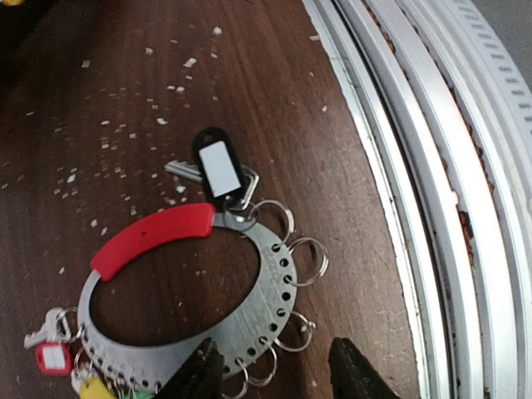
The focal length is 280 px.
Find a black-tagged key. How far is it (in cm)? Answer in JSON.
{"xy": [214, 154], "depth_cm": 14.7}
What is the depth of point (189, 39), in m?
0.170
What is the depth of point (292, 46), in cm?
16.2
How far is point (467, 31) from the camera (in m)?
0.157
